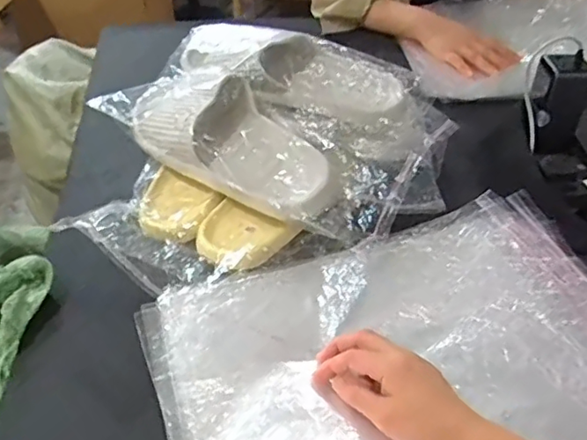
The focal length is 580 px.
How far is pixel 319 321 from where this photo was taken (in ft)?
1.737

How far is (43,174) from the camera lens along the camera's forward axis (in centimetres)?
128.8

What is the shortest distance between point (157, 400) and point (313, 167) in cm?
27.7

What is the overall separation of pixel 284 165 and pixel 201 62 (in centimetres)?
20.9

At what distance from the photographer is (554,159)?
66.8 cm

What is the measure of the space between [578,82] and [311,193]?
1.152 feet

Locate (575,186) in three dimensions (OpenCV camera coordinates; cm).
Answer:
(32.0, -3.8, 65.4)

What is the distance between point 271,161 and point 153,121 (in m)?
0.153

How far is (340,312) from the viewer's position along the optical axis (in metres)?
0.533

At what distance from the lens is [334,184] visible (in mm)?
608

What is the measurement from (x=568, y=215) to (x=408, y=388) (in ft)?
1.060

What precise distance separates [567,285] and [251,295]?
0.947ft

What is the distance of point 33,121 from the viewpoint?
1268mm

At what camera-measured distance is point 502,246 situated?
567 millimetres

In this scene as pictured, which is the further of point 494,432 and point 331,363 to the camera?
point 331,363

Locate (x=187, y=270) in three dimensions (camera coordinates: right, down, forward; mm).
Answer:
(-103, 49, 558)

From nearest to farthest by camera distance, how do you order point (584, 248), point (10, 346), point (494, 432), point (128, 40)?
point (494, 432) < point (10, 346) < point (584, 248) < point (128, 40)

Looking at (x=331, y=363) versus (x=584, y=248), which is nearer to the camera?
(x=331, y=363)

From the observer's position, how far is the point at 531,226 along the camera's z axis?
0.570 metres

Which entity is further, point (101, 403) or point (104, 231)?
point (104, 231)

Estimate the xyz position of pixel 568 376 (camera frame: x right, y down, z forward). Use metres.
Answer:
(0.227, 0.129, 0.475)

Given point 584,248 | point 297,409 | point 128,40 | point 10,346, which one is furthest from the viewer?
point 128,40

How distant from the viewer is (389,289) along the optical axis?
55.1 cm
